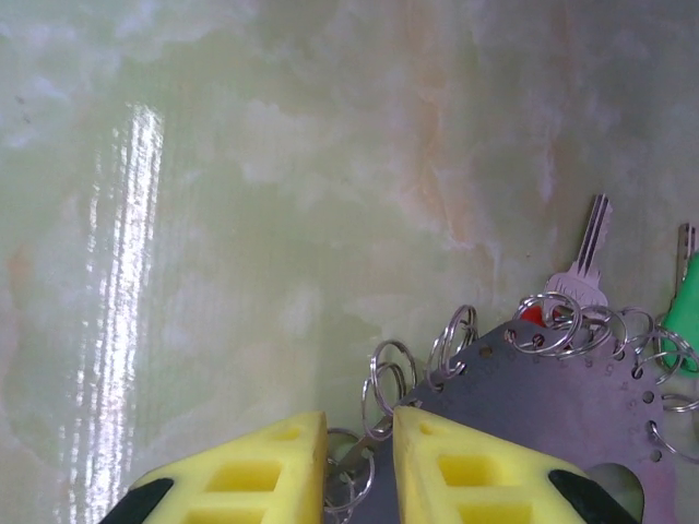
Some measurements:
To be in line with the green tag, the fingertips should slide eleven centimetres to the right.
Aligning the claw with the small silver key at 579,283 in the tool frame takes eight centimetres to the right and zero centimetres up.
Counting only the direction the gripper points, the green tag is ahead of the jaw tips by six centimetres.
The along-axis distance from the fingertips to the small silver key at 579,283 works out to six centimetres.
